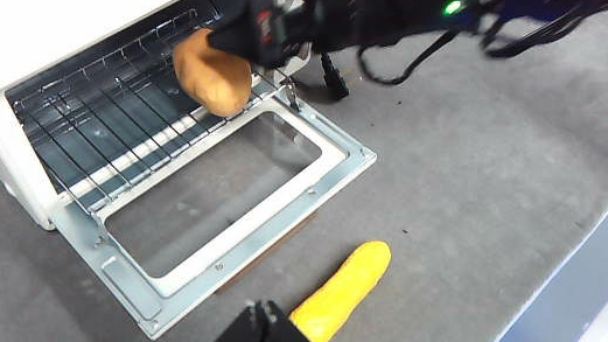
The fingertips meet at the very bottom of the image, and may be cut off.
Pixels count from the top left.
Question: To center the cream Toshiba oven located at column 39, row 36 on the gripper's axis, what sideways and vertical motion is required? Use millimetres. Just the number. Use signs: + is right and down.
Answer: (-164, -55)

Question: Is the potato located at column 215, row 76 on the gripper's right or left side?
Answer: left

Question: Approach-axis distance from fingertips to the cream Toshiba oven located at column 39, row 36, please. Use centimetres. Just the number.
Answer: 30.5

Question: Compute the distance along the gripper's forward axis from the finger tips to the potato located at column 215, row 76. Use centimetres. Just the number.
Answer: 39.1

